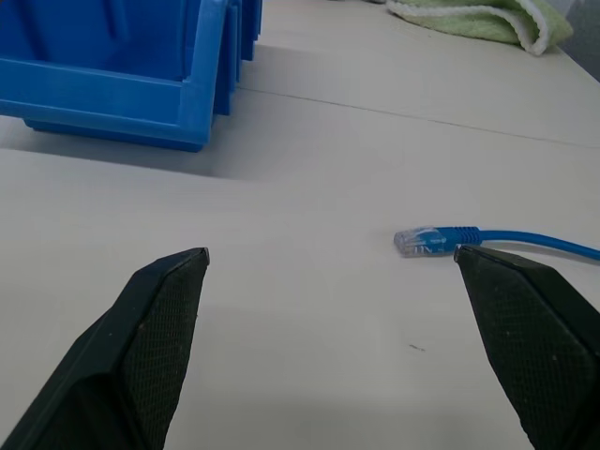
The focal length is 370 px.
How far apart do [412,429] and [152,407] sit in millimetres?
78

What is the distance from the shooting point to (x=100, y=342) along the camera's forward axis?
0.197 ft

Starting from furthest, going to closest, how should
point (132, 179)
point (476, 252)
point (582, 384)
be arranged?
point (132, 179), point (476, 252), point (582, 384)

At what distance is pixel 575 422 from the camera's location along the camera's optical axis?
2.38 inches

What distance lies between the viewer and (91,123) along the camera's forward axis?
0.569ft

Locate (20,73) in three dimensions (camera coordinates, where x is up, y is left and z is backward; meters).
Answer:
(0.070, 0.126, -0.168)

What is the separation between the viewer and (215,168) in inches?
8.19

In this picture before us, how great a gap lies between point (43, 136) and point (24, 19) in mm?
60

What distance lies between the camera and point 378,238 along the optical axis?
0.188m

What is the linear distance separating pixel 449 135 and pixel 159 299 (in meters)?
0.270

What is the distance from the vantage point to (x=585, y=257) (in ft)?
0.635

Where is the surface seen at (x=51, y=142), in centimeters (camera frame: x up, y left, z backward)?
(4.6, 13.6, -20.4)

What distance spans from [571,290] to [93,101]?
19.1 cm

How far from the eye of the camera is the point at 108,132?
0.202 meters

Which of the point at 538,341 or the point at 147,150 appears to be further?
the point at 147,150

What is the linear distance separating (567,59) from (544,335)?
568 millimetres

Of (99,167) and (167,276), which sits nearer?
(167,276)

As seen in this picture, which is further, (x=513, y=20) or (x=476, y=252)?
(x=513, y=20)

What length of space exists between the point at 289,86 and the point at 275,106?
0.039 meters

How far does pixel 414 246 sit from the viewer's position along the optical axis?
0.579 ft

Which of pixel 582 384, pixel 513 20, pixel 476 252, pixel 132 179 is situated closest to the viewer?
pixel 582 384

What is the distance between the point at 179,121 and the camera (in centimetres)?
17.2

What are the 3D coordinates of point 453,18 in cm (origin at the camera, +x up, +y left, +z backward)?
(27.2, -20.8, -48.1)
